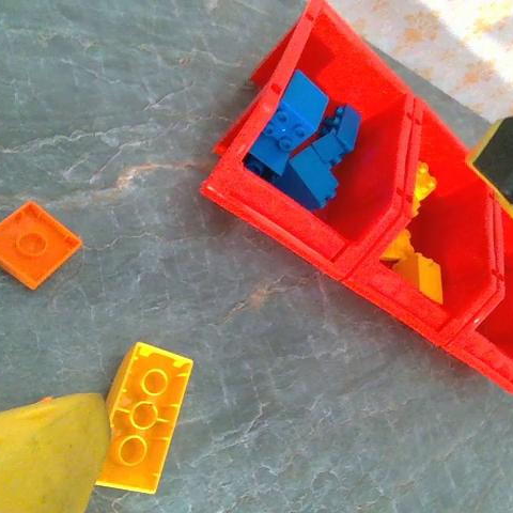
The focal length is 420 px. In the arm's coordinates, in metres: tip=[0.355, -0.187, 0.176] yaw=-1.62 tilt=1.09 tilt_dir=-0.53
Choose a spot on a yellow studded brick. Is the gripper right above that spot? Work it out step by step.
Yellow studded brick: at (145, 428)
Going straight down, the gripper lands at: (98, 438)
Error right in the image ≈ 0.015 m
Error up in the image ≈ 0.004 m
Image right, in the arm's axes = (cos(yaw), sin(yaw)) = (cos(-1.62), sin(-1.62)) = (-0.049, -0.999)
Image up, in the arm's axes = (-sin(yaw), cos(yaw)) = (0.999, -0.049)
Move = error right × image right + error up × image up = 0.015 × (-0.049, -0.999) + 0.004 × (0.999, -0.049) = (0.003, -0.015) m
Target = tip + move = (0.355, -0.187) + (0.003, -0.015) = (0.358, -0.202) m
Distance to move = √(0.003² + (-0.015)²) = 0.015 m
Lined up (within 0.02 m)? 0.015 < 0.02, so yes
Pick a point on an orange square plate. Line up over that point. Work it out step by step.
Orange square plate: at (30, 244)
Going straight down, the gripper lands at: (98, 438)
Error right in the image ≈ -0.052 m
Error up in the image ≈ 0.086 m
Image right, in the arm's axes = (cos(yaw), sin(yaw)) = (cos(-1.62), sin(-1.62)) = (-0.049, -0.999)
Image up, in the arm's axes = (-sin(yaw), cos(yaw)) = (0.999, -0.049)
Move = error right × image right + error up × image up = -0.052 × (-0.049, -0.999) + 0.086 × (0.999, -0.049) = (0.088, 0.048) m
Target = tip + move = (0.355, -0.187) + (0.088, 0.048) = (0.443, -0.139) m
Distance to move = √(0.088² + 0.048²) = 0.100 m
Lined up before the move (within 0.02 m)? 0.100 ≥ 0.02, so no
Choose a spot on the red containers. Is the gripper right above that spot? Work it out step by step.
Red containers: at (290, 214)
Going straight down, the gripper lands at: (98, 438)
Error right in the image ≈ 0.080 m
Error up in the image ≈ 0.138 m
Image right, in the arm's axes = (cos(yaw), sin(yaw)) = (cos(-1.62), sin(-1.62)) = (-0.049, -0.999)
Image up, in the arm's axes = (-sin(yaw), cos(yaw)) = (0.999, -0.049)
Move = error right × image right + error up × image up = 0.080 × (-0.049, -0.999) + 0.138 × (0.999, -0.049) = (0.134, -0.087) m
Target = tip + move = (0.355, -0.187) + (0.134, -0.087) = (0.489, -0.274) m
Distance to move = √(0.134² + (-0.087)²) = 0.160 m
Lined up (within 0.02 m)? 0.160 ≥ 0.02, so no
